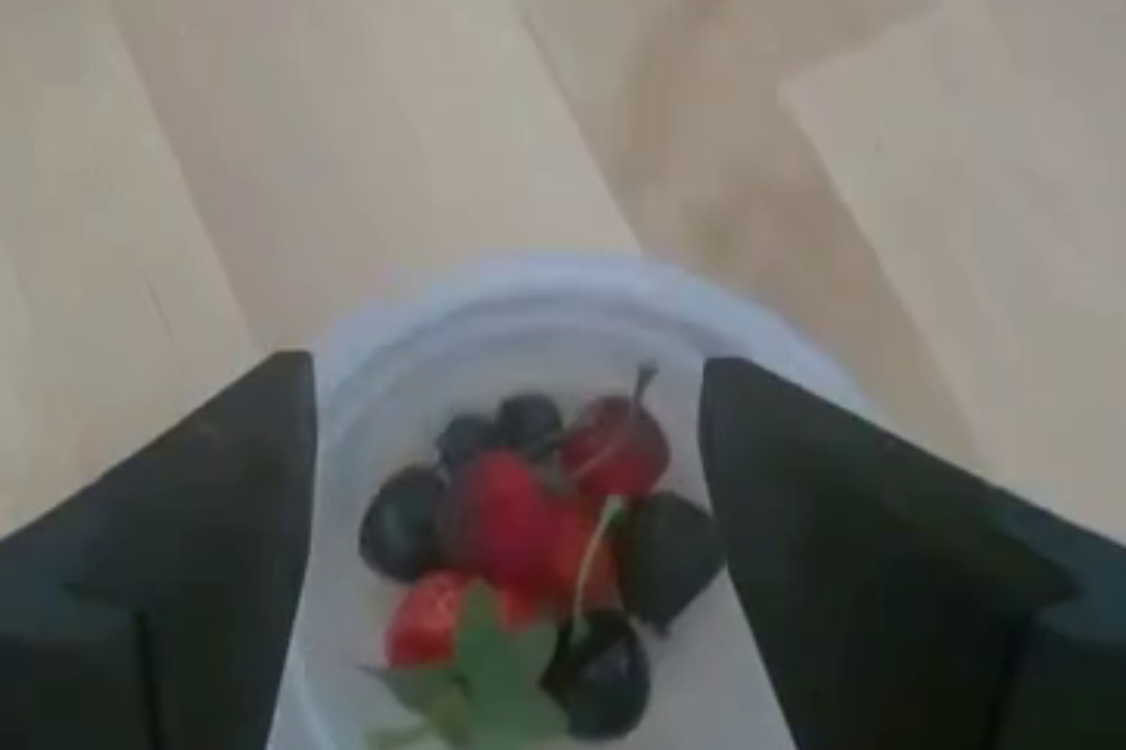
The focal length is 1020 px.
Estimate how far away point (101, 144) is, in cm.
25.3
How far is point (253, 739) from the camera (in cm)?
8.3
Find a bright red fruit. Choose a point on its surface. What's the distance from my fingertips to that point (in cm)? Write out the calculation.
Where the fingertips would meet: pixel (524, 417), depth ≈ 10.9 cm
Bright red fruit: pixel (496, 524), depth ≈ 20.0 cm
Forward = object depth - fingertip depth = 20.0 - 10.9 = 9.1 cm
Right of the fingertips ≈ 0.3 cm
Down from the fingertips ≈ 3.7 cm
Straight-line distance = √(forward² + right² + down²) = √(9.1² + 0.3² + 3.7²) = 9.8 cm
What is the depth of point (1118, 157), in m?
0.233
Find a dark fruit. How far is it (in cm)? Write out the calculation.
Pixel: (598, 670)
Opposite edges: (595, 611), (595, 739)
Span in the image = 739 - 611 = 128 px
Actual span ≈ 2.7 cm
Distance = focal length × actual span / span in the image = 1020 × 2.7 / 128 = 21.5 cm
